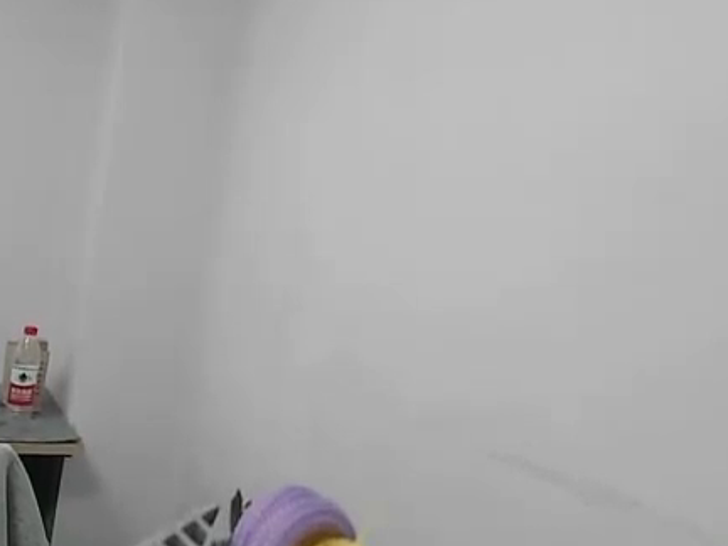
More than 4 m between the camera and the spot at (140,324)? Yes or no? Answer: no
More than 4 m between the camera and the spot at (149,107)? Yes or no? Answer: no
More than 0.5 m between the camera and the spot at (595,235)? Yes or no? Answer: yes
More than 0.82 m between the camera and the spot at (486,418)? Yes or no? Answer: yes
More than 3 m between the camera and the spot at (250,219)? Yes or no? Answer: no
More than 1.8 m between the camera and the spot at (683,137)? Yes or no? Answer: no
